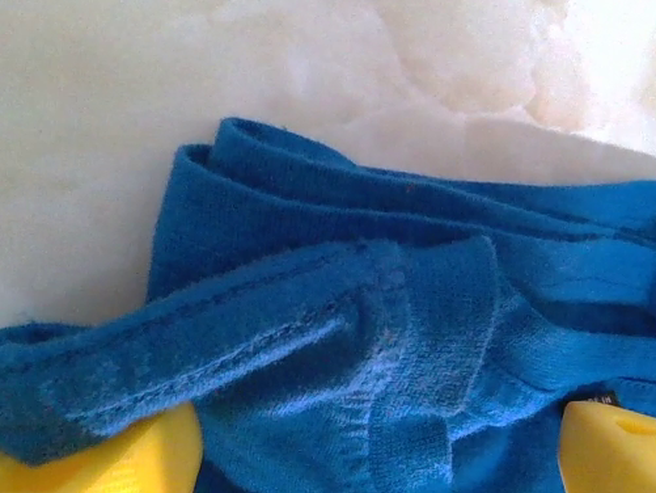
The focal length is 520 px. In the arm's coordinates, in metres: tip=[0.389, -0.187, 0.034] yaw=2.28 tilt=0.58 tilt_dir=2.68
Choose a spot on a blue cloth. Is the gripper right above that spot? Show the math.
Blue cloth: pixel (377, 337)
Going straight down, the gripper lands at: (378, 425)
Offset right in the image: about -0.005 m
Offset up in the image: about 0.022 m
Image right, in the arm's axes = (cos(yaw), sin(yaw)) = (cos(2.28), sin(2.28)) = (-0.651, 0.759)
Image up, in the arm's axes = (-sin(yaw), cos(yaw)) = (-0.759, -0.651)
Move = offset right * image right + offset up * image up = -0.005 * (-0.651, 0.759) + 0.022 * (-0.759, -0.651) = (-0.013, -0.018) m
Goal = tip + move = (0.389, -0.187) + (-0.013, -0.018) = (0.376, -0.205) m
Distance to move = sqrt((-0.013)^2 + (-0.018)^2) = 0.022 m
Lined up (within 0.02 m)? 0.022 >= 0.02, so no
